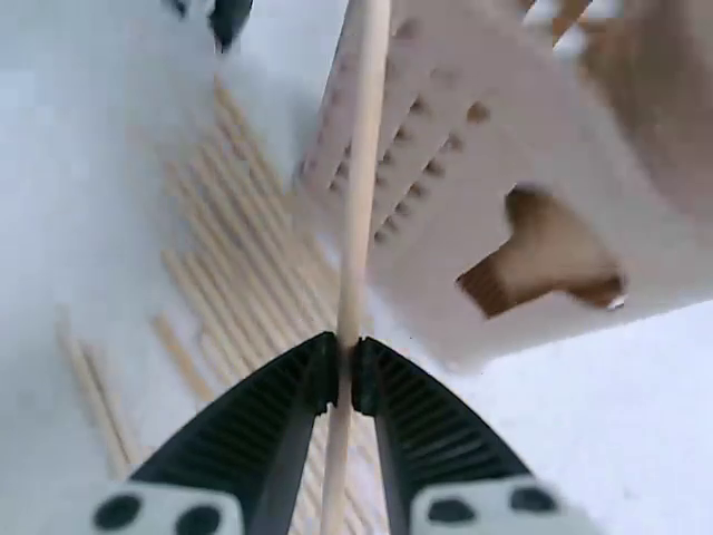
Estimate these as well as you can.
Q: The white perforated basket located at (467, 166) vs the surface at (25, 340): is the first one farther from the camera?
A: no
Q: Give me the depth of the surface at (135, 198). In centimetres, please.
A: 23.6 centimetres
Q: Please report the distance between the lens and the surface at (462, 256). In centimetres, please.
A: 21.2 centimetres
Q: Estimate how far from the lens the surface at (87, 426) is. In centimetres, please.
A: 20.9 centimetres
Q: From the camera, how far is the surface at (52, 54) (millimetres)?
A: 241 millimetres
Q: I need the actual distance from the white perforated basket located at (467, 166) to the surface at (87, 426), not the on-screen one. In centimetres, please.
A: 18.5 centimetres
